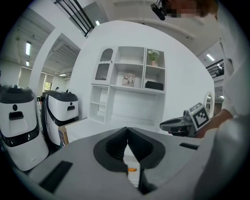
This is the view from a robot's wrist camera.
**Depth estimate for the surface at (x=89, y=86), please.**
That's 100.9 centimeters.

